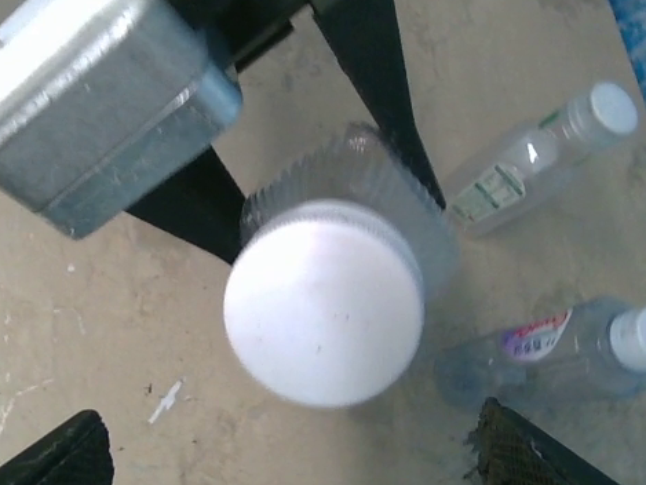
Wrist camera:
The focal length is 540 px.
Turning the camera which way, left or right, would succeed in moving the plain bottle at [528, 164] toward the centre of the frame? Answer: right
Sliding the white cap at [323, 296] straight sideways in the image until it meets the plain bottle at [528, 164], which direction would it travel: left or right? Answer: right
In a coordinate system for this image where y increases upward, would the white cap at [323, 296] get a lower y value than the plain bottle at [528, 164]? Answer: yes
A horizontal line sweeps down the photo from the top edge. Which of the white cap at [323, 296] or the plain bottle at [528, 164] does it touch first? Answer: the plain bottle
